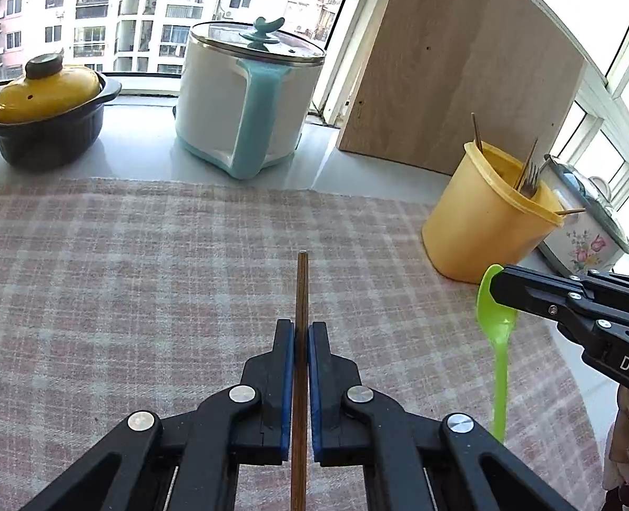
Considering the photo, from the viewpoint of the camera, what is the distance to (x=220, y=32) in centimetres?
29.2

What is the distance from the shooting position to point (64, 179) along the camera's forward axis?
0.273 m

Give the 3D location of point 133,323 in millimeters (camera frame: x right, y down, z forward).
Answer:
(-138, 53, 216)

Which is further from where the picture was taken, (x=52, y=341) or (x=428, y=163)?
(x=428, y=163)

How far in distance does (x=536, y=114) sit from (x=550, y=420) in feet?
1.956

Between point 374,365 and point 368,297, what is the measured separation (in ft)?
0.234

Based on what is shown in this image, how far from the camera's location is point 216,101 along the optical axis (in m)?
0.303

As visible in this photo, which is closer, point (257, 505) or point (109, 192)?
point (257, 505)

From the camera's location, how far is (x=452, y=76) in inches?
17.52

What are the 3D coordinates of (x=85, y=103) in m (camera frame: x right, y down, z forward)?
(-0.241, -0.160, 0.252)

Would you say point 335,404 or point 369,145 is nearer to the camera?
point 335,404

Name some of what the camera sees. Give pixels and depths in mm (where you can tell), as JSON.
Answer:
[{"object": "thin brown wooden chopstick", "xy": [300, 389]}, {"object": "bright green plastic spoon", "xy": [499, 336], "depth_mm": 150}, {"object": "pink checked cloth", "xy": [87, 285], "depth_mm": 217}]

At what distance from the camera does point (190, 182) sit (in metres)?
0.338

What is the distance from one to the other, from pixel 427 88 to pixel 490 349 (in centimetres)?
39.9

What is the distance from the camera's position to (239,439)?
6.7 cm

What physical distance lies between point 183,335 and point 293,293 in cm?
10.4

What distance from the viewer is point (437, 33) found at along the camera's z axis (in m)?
0.389

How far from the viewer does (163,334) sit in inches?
8.69
